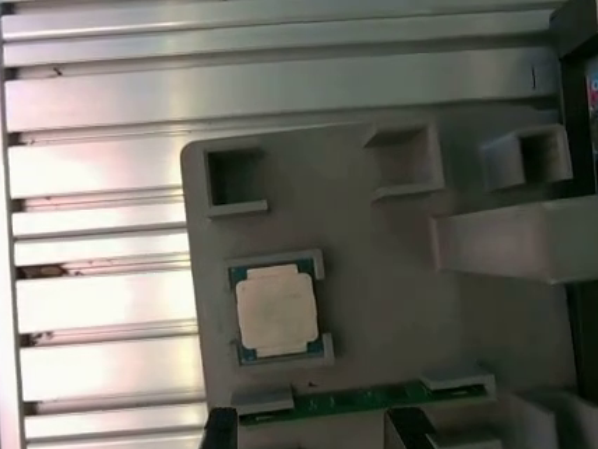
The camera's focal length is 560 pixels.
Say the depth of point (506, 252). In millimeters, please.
224 mm
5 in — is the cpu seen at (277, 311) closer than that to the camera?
no
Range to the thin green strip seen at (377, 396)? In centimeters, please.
31.5 cm
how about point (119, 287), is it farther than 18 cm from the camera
yes
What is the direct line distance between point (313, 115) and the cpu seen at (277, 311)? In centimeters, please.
11.8 cm
